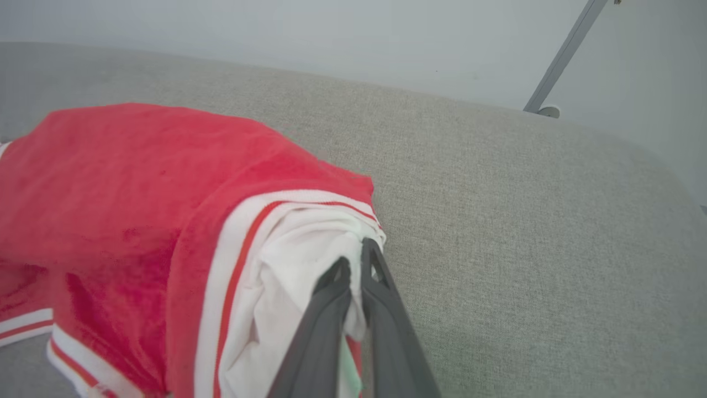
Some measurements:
Question: depth of the surface at x=547, y=203
Answer: Approximately 23.6 cm.

Question: Would you say the surface at x=433, y=152 or the surface at x=474, y=76 is farther from the camera?
Answer: The surface at x=474, y=76.

Question: Please determine how far apart the surface at x=490, y=318 and the surface at x=475, y=112 are.
Answer: Approximately 24.1 cm.

Question: Estimate the extra distance from the camera to the surface at x=475, y=112 compared with the surface at x=650, y=321.
Answer: Approximately 14.3 cm.

Question: Now find how far the surface at x=650, y=321 is from the surface at x=474, y=76.
Answer: Approximately 41.3 cm.

Question: the depth at the surface at x=490, y=318?
Answer: Approximately 17.5 cm.

Question: Depth estimate for the surface at x=587, y=325, please.
Answer: Approximately 17.7 cm.

